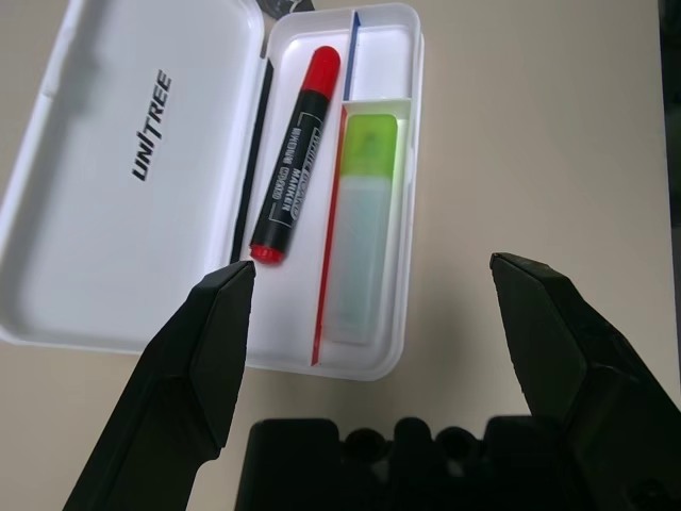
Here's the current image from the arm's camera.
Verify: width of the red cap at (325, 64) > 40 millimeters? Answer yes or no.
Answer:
No.
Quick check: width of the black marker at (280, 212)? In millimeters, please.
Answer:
17 millimeters.
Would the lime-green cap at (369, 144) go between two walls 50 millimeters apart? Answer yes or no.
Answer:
Yes.
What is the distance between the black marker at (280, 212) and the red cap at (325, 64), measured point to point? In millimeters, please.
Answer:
89 millimeters.
